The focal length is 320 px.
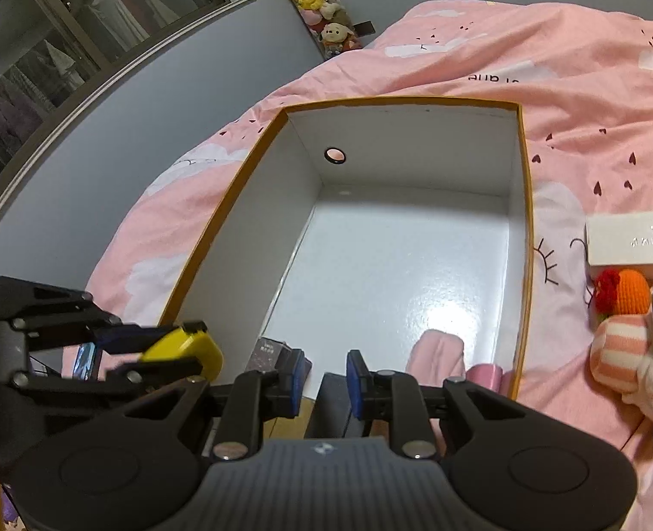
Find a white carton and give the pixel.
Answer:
(631, 242)

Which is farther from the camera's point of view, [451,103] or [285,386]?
[451,103]

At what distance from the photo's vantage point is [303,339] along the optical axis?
28.8cm

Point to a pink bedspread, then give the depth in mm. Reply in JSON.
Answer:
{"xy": [567, 99], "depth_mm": 277}

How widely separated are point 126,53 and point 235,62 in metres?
0.573

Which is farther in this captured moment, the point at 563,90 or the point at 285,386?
the point at 563,90

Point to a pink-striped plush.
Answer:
(618,356)

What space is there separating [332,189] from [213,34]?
4.876 ft

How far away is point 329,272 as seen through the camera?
316 mm

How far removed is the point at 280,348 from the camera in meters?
0.233

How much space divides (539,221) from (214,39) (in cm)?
165.7

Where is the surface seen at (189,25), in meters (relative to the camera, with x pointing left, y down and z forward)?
(0.654, -1.172, 1.130)

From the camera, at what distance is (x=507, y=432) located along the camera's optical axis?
5.6 centimetres

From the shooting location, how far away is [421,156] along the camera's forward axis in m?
0.286

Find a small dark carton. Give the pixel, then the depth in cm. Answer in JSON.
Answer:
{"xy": [271, 350], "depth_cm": 23.5}

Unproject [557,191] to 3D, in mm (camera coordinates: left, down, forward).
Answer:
(-218, -73, 242)

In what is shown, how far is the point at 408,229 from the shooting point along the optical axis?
0.308 metres

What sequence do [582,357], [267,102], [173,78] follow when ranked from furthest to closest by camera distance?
1. [173,78]
2. [267,102]
3. [582,357]

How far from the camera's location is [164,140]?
1.206m

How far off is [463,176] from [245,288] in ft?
0.758

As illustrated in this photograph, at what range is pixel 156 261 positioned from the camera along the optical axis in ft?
1.024
